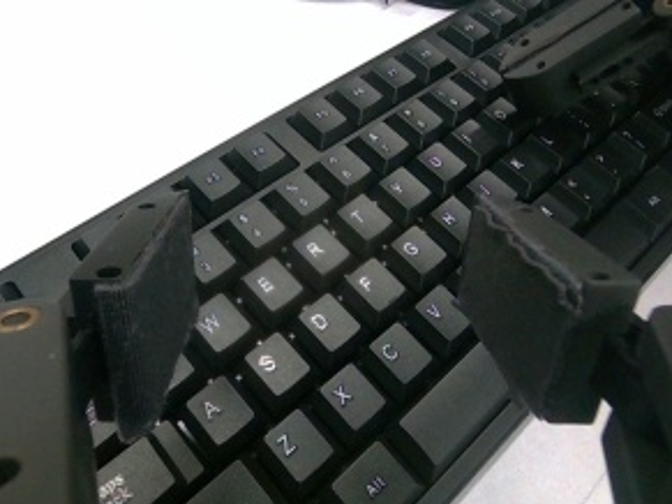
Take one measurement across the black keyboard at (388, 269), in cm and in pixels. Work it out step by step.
True span ≈ 13.1 cm
Edge pixels: (293, 104), (493, 451)
Span in the image = √((493 - 293)² + (451 - 104)²) = 401 px
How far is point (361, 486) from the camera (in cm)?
12.1
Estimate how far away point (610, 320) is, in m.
0.08
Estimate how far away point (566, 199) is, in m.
0.17
